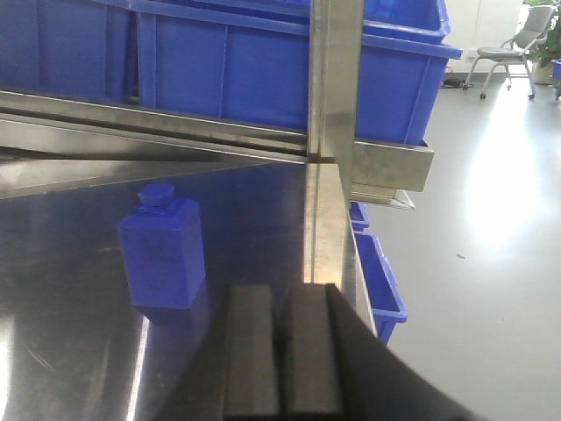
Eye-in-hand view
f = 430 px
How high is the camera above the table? The camera is at 8.4 inches.
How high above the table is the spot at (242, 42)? It's 5.8 inches up.
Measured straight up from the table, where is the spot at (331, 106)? It's 3.0 inches up.
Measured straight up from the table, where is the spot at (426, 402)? It's 6.1 inches up.
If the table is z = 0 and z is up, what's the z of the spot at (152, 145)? It's 0.7 inches up.
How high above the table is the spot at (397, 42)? It's 5.8 inches up.
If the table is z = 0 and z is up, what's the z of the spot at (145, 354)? It's 0.0 inches up.
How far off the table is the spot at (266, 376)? It's 5.8 inches up.
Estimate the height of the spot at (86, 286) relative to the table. Its height is 0.0 inches.
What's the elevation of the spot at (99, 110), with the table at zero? It's 2.2 inches up.
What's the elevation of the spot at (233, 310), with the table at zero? It's 5.8 inches up.
